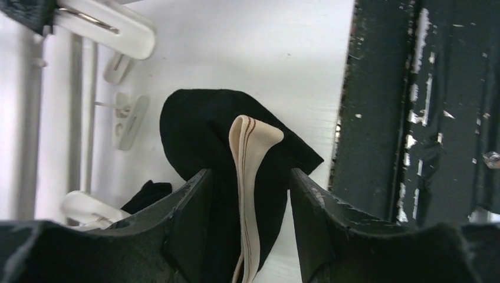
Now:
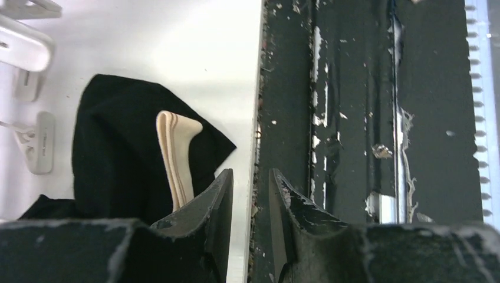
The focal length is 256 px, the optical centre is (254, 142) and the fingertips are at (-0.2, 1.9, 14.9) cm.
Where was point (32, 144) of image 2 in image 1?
[122, 121]
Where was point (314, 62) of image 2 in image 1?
[416, 50]
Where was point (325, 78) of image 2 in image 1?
[428, 69]
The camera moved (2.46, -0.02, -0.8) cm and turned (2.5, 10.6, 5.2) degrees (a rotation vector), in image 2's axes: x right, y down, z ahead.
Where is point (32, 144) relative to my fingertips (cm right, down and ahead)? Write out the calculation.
Same point in image 1: (122, 121)
Lens distortion: small, but there's too little parallax to triangulate reliably
Estimated depth ≈ 22.2 cm
Right of the camera ≈ -19.6 cm
Down from the camera ≈ 0.2 cm
Offset = (right, down, depth) − fingertips = (-19.6, 0.2, 22.2) − (-0.2, 1.9, 14.9) = (-19.4, -1.7, 7.3) cm
Would the fingertips close on that exact spot? no
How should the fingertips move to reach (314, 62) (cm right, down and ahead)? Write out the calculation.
Same point in image 1: (416, 50)
Lens distortion: small
Without the rotation = (416, 50) rotated by (-2.5, -10.6, -5.2) degrees = (347, 59)
Parallax in x = 347 − 314 = 33 px
Pixels from centre = 347 − 254 = 93 px
Depth = (focal length × move right − pixels from centre × move ahead) / parallax = (256 × 2.46 − 93 × (-0.8)) / 33 = (629.76 − (-74.4)) / 33 = 704.16 / 33 = 21.3 cm
Right of the camera = (x − centre x) × depth / focal length = (314 − 254) × 21.3 / 256 = 5.0 cm
Down from the camera = (y − centre y) × depth / focal length = (62 − 142) × 21.3 / 256 = -6.7 cm
Offset = (right, down, depth) − fingertips = (5.0, -6.7, 21.3) − (-0.2, 1.9, 14.9) = (5.2, -8.6, 6.4) cm
Would the fingertips close on that exact spot? no
